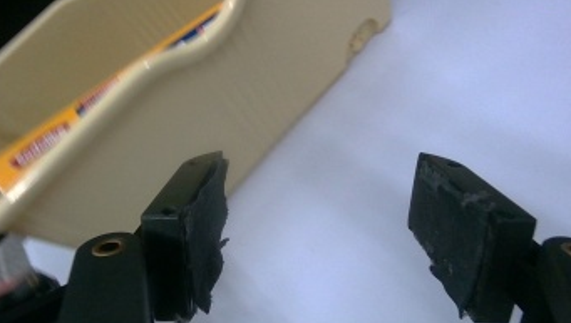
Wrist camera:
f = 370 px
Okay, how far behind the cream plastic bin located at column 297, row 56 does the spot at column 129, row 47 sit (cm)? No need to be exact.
About 6 cm
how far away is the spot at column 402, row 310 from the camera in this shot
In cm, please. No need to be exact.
About 23 cm
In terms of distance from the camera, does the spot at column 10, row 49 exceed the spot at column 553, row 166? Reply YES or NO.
YES
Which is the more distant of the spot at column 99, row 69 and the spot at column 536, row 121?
The spot at column 99, row 69
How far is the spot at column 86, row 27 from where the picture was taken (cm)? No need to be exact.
About 32 cm
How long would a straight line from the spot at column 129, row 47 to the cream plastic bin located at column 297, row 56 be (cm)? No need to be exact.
About 17 cm
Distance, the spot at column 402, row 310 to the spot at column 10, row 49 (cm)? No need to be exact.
About 36 cm
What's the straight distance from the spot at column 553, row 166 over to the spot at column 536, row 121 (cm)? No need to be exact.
About 4 cm
